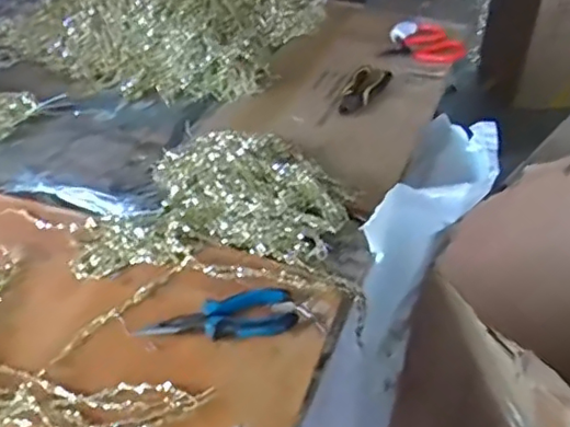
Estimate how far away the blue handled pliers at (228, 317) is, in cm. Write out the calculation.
Edge pixels: (136, 332), (300, 317)
Physical size across the view: about 16.2 cm
Size in pixels = sqrt((300 - 136)^2 + (332 - 317)^2) = 165 px
Focal length: about 630 px
Depth = focal length * physical size / size in pixels = 630 * 16.2 / 165 = 61.9 cm
